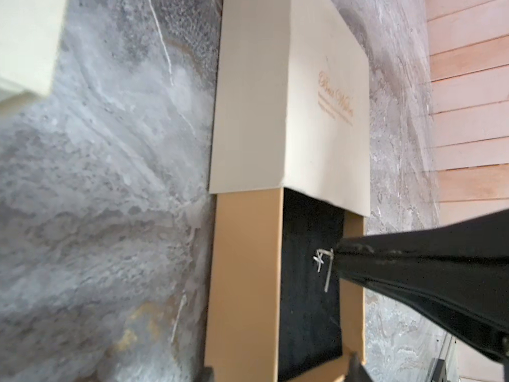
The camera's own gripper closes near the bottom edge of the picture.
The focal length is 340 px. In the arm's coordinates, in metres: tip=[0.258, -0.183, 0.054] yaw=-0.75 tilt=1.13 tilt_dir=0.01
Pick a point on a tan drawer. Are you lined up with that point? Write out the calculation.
Tan drawer: at (243, 295)
Where the gripper would land if lowered vertically: (184, 355)
Error right in the image ≈ 0.007 m
Error up in the image ≈ 0.019 m
Image right, in the arm's axes = (cos(yaw), sin(yaw)) = (cos(-0.75), sin(-0.75)) = (0.732, -0.682)
Image up, in the arm's axes = (-sin(yaw), cos(yaw)) = (0.682, 0.732)
Move = error right × image right + error up × image up = 0.007 × (0.732, -0.682) + 0.019 × (0.682, 0.732) = (0.018, 0.009) m
Target = tip + move = (0.258, -0.183) + (0.018, 0.009) = (0.276, -0.174) m
Length of the move = √(0.018² + 0.009²) = 0.02012 m
Lined up (within 0.02 m)? 0.02012 ≥ 0.02, so no
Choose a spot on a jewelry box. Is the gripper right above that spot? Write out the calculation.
Jewelry box: at (293, 87)
Where the gripper would land if lowered vertically: (184, 355)
Error right in the image ≈ 0.008 m
Error up in the image ≈ 0.085 m
Image right, in the arm's axes = (cos(yaw), sin(yaw)) = (cos(-0.75), sin(-0.75)) = (0.732, -0.682)
Image up, in the arm's axes = (-sin(yaw), cos(yaw)) = (0.682, 0.732)
Move = error right × image right + error up × image up = 0.008 × (0.732, -0.682) + 0.085 × (0.682, 0.732) = (0.064, 0.057) m
Target = tip + move = (0.258, -0.183) + (0.064, 0.057) = (0.322, -0.126) m
Length of the move = √(0.064² + 0.057²) = 0.086 m
Lined up (within 0.02 m)? 0.086 ≥ 0.02, so no
